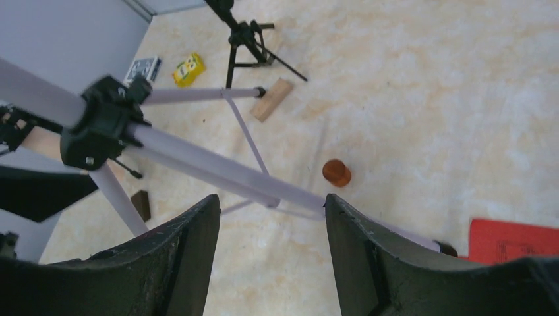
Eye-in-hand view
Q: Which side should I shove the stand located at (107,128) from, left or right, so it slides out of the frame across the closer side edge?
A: Right
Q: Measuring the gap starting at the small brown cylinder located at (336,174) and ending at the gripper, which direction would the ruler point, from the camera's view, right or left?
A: Left
